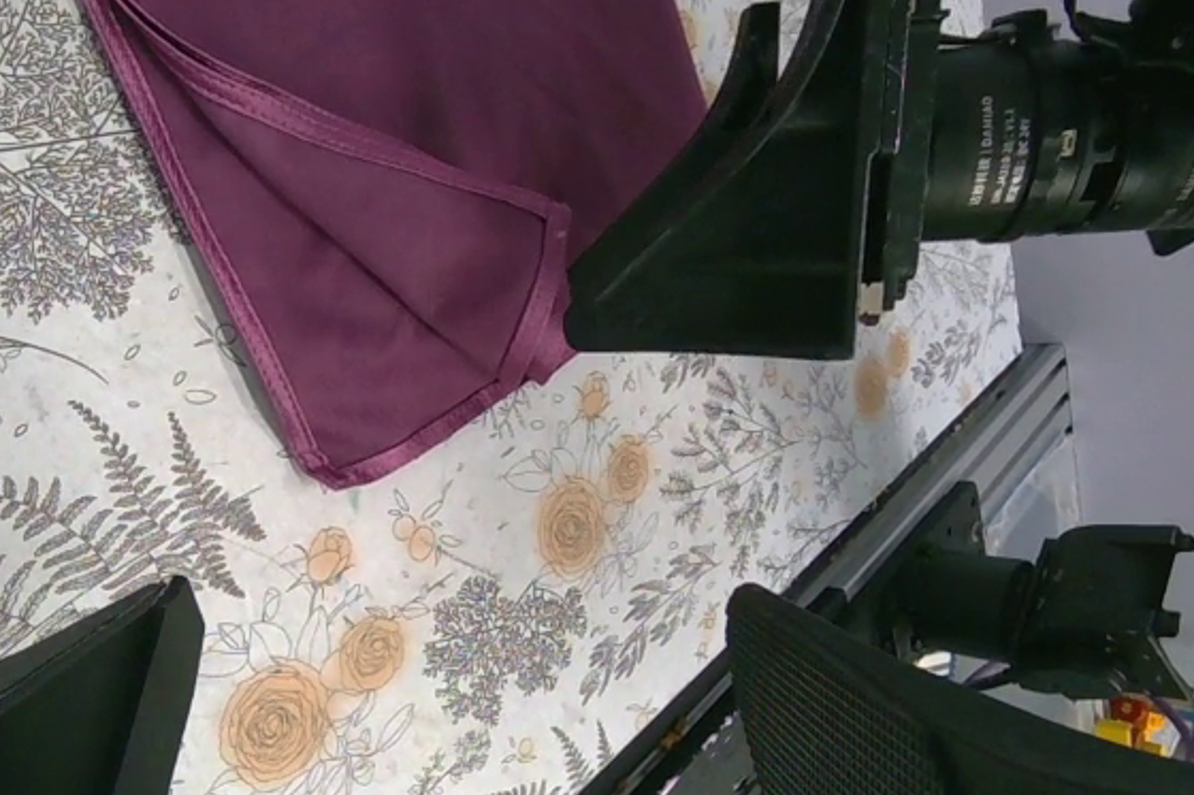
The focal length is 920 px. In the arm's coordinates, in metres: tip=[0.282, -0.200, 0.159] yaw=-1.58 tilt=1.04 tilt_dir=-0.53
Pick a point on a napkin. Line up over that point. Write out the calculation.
Napkin: at (393, 150)
Spot straight below the gripper: (126, 530)
Gap right in the picture ≈ 0.090 m
Gap up in the picture ≈ 0.125 m
Picture right, in the arm's axes = (cos(yaw), sin(yaw)) = (cos(-1.58), sin(-1.58)) = (-0.009, -1.000)
Picture up, in the arm's axes = (-sin(yaw), cos(yaw)) = (1.000, -0.009)
Move = gap right · picture right + gap up · picture up = 0.090 · (-0.009, -1.000) + 0.125 · (1.000, -0.009) = (0.124, -0.091) m
Goal = tip + move = (0.282, -0.200) + (0.124, -0.091) = (0.406, -0.291) m
Distance to move = √(0.124² + (-0.091)²) = 0.154 m
Lined up before the move (within 0.02 m)? 0.154 ≥ 0.02, so no
